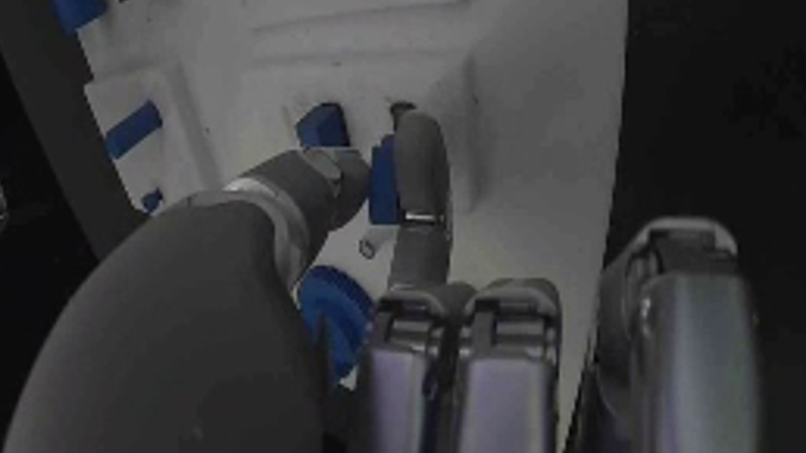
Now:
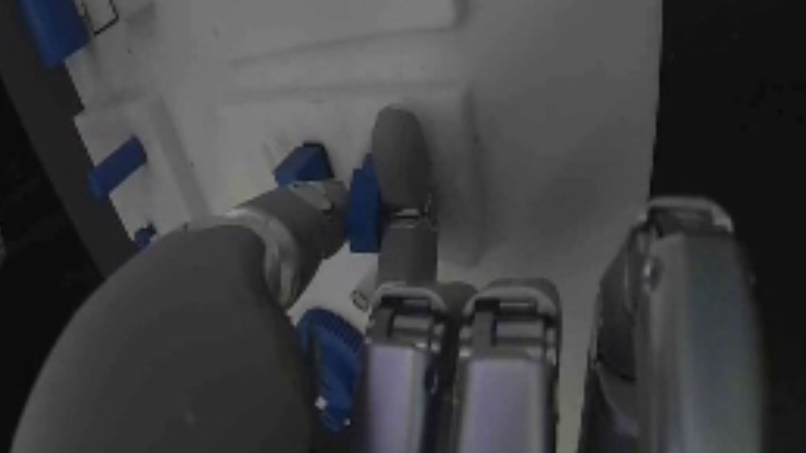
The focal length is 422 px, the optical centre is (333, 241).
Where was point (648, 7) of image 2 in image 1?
out of view
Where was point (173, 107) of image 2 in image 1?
[191, 74]
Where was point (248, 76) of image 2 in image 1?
[270, 44]
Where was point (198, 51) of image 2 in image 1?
[221, 20]
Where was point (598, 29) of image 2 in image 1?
[578, 8]
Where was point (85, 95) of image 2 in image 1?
[96, 64]
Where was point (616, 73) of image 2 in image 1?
[593, 45]
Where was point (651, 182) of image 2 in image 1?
[623, 140]
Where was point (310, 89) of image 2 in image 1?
[329, 55]
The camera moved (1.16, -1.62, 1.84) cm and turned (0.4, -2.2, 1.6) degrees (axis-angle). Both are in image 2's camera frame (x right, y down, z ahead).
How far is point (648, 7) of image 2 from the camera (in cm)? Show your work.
Match in image 1: out of view, so can't triangulate
Depth by eye ~ 7.7 cm
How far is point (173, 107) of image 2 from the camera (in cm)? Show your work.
Match in image 1: (191, 74)
Lens distortion: too large to triangulate
Depth by eye ~ 22.2 cm
